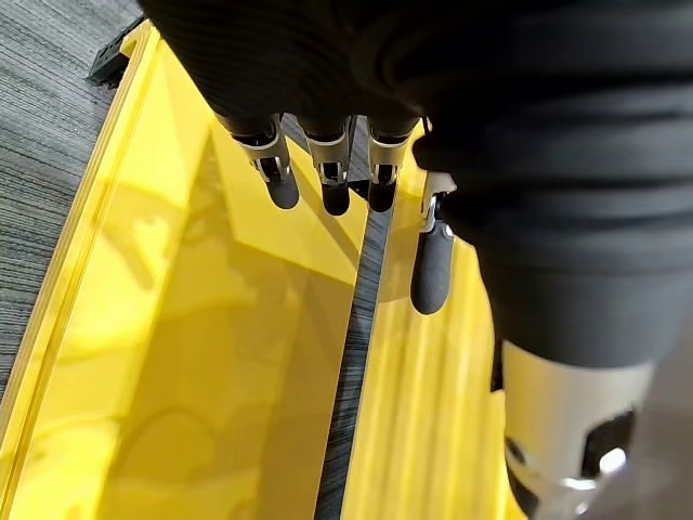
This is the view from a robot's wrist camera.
Out of the surface at (248,454) and the surface at (184,382), which is closer in? Tell me briefly.
the surface at (184,382)

What's the camera's distance to the surface at (14,192) (inches)? Tell me briefly.
The surface at (14,192) sits about 15.8in away.

Distance from camera: which is greater, the surface at (67,73) or the surface at (79,472)? Tell me briefly.
The surface at (67,73) lies farther out.

closer one? the surface at (354,223) / the surface at (206,212)
Tell me briefly.
The surface at (206,212) is in front.

